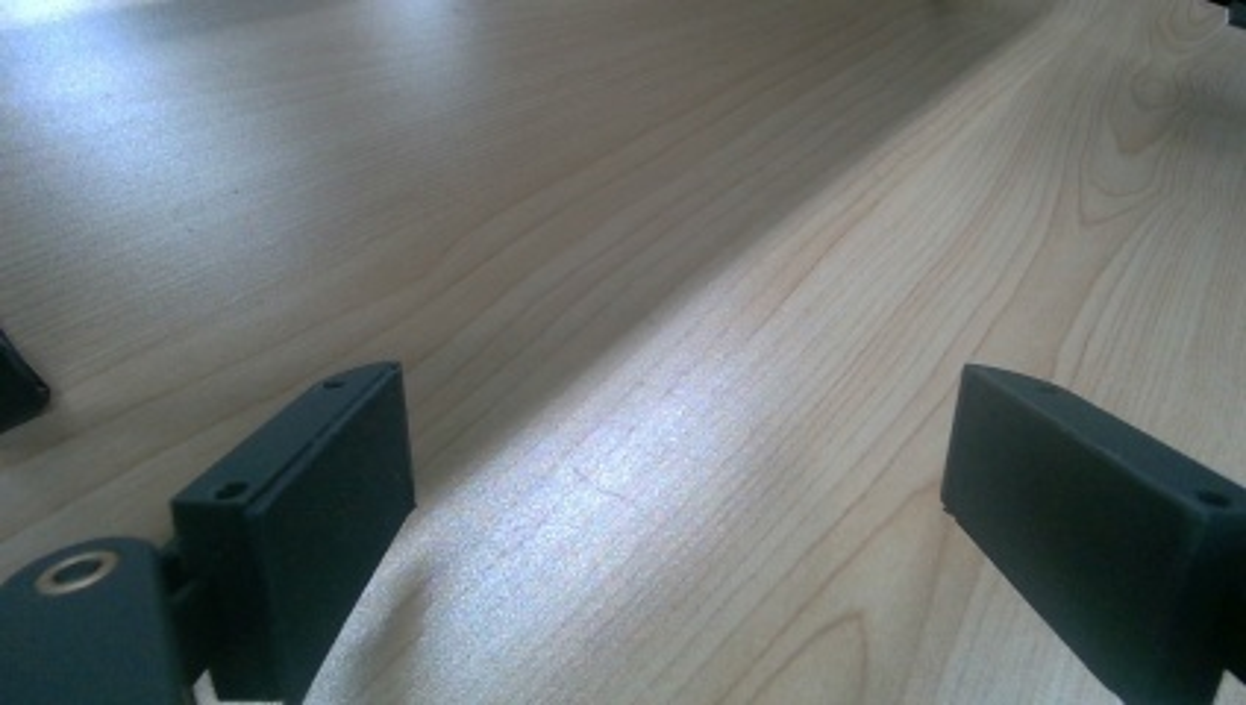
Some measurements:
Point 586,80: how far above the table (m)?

Relative to the table, the height of point 586,80 is 0.000 m.

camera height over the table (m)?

The lens's height over the table is 0.116 m.

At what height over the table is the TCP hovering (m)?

The tool tip's height over the table is 0.027 m.

